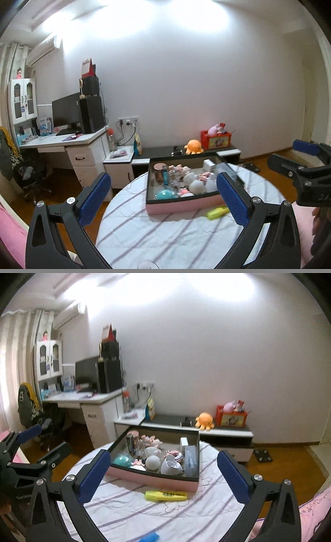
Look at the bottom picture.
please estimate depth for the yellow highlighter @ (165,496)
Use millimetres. 262
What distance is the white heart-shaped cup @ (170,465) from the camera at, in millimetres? 335
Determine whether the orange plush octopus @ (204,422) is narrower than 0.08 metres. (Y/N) N
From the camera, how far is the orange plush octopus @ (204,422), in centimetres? 118.4
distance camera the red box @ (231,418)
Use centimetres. 118.9
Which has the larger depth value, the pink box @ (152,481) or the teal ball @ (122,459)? teal ball
